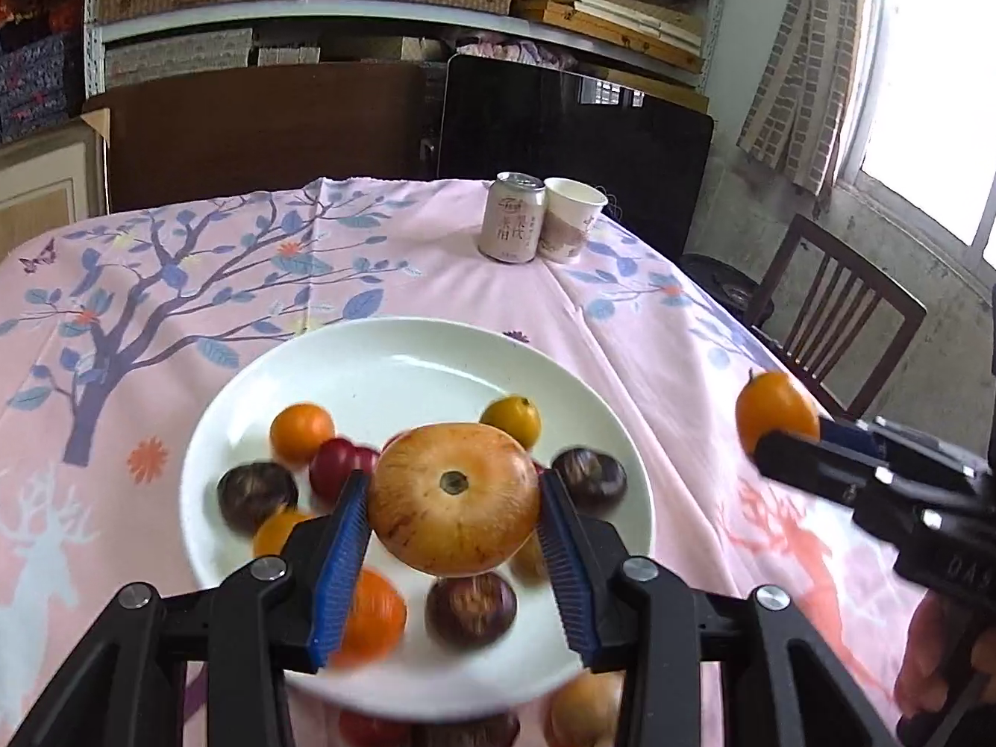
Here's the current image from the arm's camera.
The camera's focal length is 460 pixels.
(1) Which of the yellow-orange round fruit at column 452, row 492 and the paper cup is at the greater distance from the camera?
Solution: the paper cup
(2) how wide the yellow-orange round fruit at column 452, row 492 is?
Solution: about 4.2 cm
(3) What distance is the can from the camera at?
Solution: about 45.2 cm
